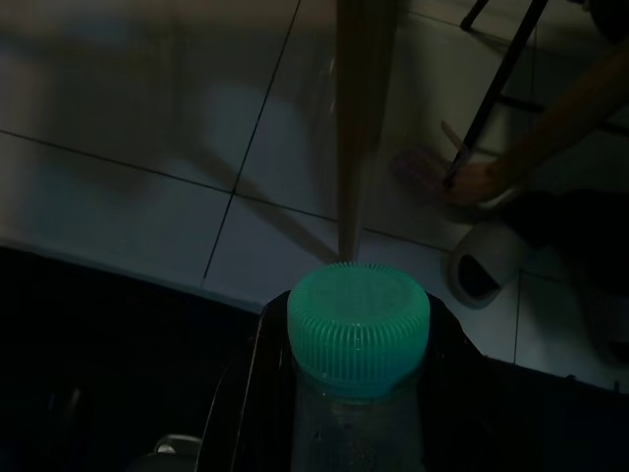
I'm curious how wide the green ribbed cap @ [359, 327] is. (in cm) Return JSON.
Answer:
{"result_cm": 2.5}
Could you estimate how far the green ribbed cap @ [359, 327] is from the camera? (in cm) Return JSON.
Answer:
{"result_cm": 6.5}
